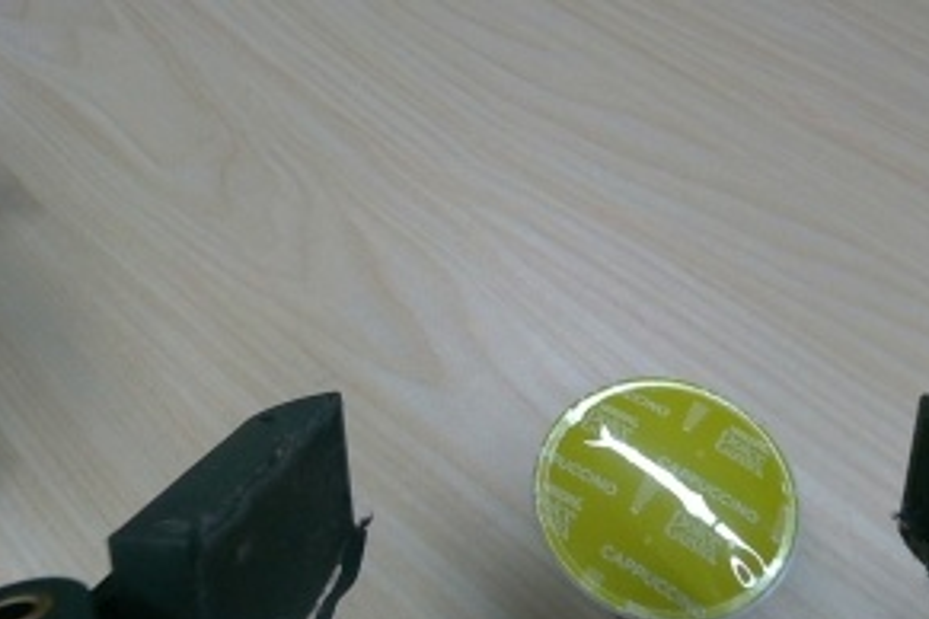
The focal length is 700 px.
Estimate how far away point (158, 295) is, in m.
0.201
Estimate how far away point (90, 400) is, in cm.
18.2
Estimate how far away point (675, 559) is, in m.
0.130
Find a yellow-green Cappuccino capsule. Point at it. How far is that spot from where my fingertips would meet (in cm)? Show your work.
Where the fingertips would meet: pixel (618, 422), depth ~ 11.2 cm
Yellow-green Cappuccino capsule: pixel (665, 486), depth ~ 13.7 cm
Forward = object depth - fingertip depth = 13.7 - 11.2 = 2.5 cm
Right of the fingertips ~ 1.1 cm
Down from the fingertips ~ 1.4 cm
Straight-line distance = sqrt(forward**2 + right**2 + down**2) = sqrt(2.5**2 + 1.1**2 + 1.4**2) = 3.1 cm
